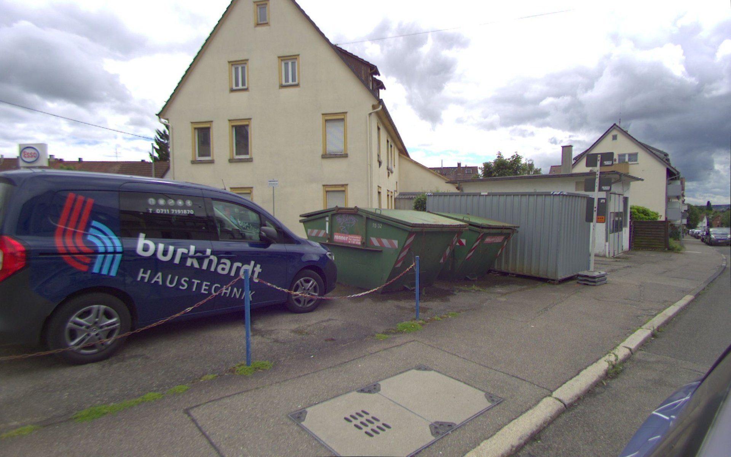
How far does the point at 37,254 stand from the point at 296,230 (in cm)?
297

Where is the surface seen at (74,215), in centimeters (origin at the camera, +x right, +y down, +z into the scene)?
(-264, -8, 348)

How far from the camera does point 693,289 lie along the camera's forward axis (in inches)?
351

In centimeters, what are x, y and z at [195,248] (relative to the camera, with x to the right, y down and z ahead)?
(-186, 26, 426)

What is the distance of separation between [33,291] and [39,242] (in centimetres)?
40

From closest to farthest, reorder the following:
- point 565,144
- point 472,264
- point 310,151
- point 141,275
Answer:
point 141,275 < point 472,264 < point 310,151 < point 565,144

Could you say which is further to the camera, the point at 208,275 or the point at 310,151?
the point at 310,151

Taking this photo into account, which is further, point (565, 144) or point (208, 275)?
point (565, 144)

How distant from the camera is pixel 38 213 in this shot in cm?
331

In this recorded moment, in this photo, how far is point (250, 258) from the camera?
480cm

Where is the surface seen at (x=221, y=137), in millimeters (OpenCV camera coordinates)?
(-6622, -3978, 17966)

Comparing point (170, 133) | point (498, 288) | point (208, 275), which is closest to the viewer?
point (208, 275)

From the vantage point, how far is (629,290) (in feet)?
27.3

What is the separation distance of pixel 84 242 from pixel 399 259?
4671 millimetres

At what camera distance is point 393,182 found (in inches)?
963

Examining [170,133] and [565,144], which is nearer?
[170,133]

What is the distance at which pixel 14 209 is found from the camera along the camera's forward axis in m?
3.24

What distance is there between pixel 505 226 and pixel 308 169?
1006 cm

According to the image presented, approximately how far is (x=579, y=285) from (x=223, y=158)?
50.7 feet

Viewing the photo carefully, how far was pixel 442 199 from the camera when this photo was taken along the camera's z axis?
37.9 feet

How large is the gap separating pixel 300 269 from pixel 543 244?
655 centimetres

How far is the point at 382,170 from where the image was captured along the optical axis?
64.6ft

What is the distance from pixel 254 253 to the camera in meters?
4.85
